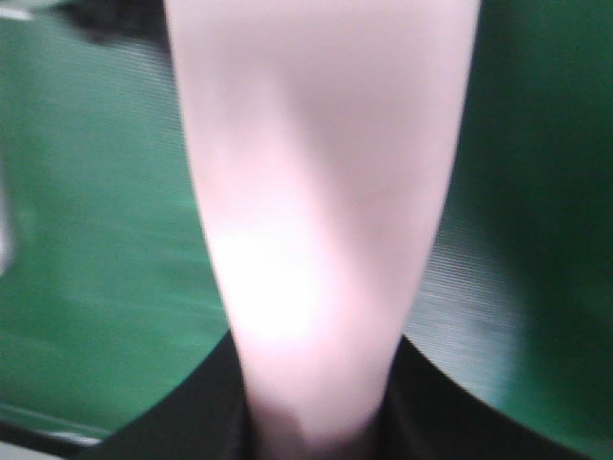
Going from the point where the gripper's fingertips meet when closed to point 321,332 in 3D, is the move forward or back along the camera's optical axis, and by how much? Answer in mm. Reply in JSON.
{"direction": "back", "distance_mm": 40}

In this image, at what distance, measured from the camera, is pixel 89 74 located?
0.449 feet

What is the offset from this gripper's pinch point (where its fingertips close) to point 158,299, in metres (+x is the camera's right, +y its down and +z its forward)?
(-0.055, 0.001, 0.052)

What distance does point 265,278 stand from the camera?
3.16 inches

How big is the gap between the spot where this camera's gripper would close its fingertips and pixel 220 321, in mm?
64

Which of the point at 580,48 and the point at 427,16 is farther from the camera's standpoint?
the point at 580,48

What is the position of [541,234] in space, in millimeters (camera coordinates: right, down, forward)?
(74, 6, 151)

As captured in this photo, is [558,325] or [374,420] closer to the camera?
[374,420]

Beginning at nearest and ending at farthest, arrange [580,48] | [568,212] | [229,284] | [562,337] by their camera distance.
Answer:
[229,284], [580,48], [568,212], [562,337]

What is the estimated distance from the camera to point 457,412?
0.226ft

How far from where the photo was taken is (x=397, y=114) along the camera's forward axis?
7.3 centimetres

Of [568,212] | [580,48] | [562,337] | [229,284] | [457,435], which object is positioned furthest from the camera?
[562,337]

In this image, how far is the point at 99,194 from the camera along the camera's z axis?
15.5 centimetres

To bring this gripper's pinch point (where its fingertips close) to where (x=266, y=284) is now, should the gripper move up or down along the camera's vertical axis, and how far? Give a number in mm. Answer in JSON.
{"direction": "up", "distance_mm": 18}

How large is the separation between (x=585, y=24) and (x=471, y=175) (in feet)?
0.16

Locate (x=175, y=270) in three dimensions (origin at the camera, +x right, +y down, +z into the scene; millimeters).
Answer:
(-47, 20, 166)

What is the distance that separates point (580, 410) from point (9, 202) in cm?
22.0

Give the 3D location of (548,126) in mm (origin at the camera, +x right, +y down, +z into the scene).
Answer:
(68, -25, 137)

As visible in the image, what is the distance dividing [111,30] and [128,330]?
0.351 feet

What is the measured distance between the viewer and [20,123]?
0.477 feet

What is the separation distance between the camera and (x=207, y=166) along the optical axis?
0.08m

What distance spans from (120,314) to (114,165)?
2.35 inches

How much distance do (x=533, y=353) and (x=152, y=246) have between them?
5.50 inches

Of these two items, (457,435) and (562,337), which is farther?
(562,337)

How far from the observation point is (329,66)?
69mm

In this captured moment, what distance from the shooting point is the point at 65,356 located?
0.19m
